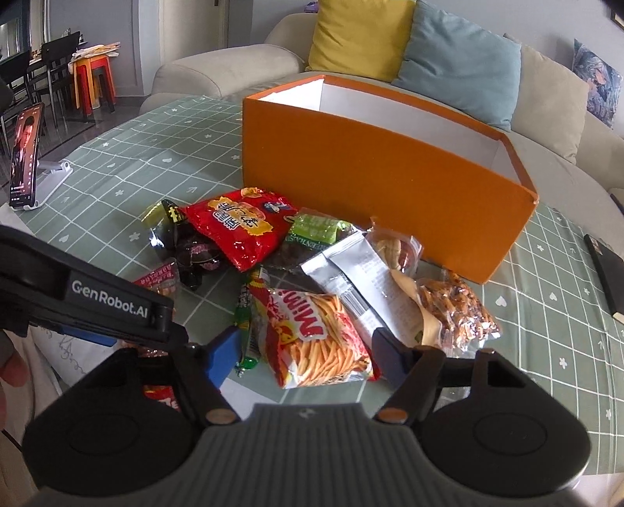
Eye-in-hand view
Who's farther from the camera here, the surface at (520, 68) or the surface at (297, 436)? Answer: the surface at (520, 68)
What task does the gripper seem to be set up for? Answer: It seems to be picking up packaged snacks from the table, perhaps to put them in the open box.
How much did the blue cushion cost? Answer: The photo can't tell us what the blue cushion cost.
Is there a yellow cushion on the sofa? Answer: Yes, a yellow cushion is on the sofa.
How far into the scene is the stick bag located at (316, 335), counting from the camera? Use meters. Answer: 0.16 m
